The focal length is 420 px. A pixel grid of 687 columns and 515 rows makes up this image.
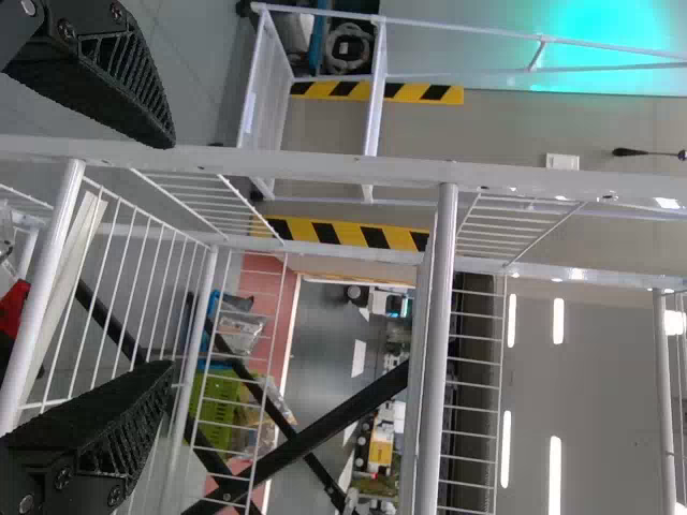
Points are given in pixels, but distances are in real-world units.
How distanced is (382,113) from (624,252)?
102.9 cm

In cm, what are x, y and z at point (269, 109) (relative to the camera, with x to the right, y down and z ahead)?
(-28.6, -56.4, 165.4)

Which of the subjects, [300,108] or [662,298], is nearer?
[662,298]

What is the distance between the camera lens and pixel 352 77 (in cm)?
175.8

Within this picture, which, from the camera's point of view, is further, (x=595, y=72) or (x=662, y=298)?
(x=595, y=72)

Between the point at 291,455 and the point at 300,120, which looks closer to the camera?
the point at 291,455

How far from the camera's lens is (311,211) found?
165.3 centimetres

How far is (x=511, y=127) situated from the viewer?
162.5 centimetres

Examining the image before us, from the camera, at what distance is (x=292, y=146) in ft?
5.700

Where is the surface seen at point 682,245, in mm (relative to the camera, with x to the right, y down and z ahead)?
(1164, -28, 1430)

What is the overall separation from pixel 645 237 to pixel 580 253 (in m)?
0.229

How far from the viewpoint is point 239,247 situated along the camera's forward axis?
0.567m

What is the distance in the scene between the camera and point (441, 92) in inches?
67.24

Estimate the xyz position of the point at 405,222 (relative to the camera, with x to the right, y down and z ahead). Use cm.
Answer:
(23.4, -11.6, 158.7)

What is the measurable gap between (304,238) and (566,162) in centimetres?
101.4

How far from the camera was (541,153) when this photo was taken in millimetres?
1578

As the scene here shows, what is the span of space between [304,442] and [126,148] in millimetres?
495

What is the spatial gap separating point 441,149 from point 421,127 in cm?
12.9

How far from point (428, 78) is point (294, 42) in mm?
631

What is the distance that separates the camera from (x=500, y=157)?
1597 millimetres

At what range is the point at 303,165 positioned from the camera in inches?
11.06
